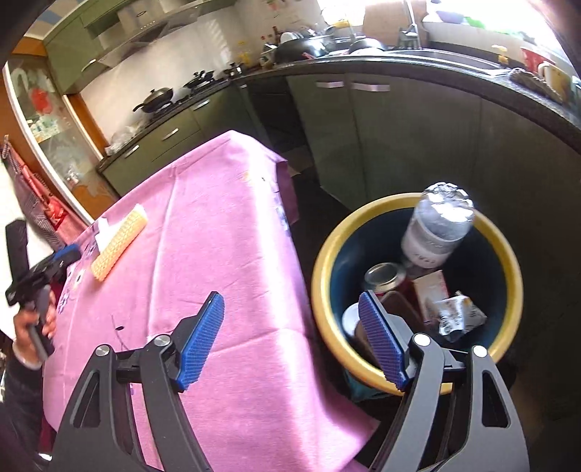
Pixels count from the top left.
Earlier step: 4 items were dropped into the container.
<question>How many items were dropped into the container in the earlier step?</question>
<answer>In the earlier step, 4 items were dropped into the container.</answer>
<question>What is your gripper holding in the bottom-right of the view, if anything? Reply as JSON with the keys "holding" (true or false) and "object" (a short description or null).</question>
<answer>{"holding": true, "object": "clear plastic bottle"}</answer>
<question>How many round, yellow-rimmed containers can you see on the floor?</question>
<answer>Just one</answer>
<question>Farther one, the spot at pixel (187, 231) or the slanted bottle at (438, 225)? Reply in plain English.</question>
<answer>Farther: the spot at pixel (187, 231)</answer>
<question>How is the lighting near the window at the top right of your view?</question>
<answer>Very bright, overexposed</answer>
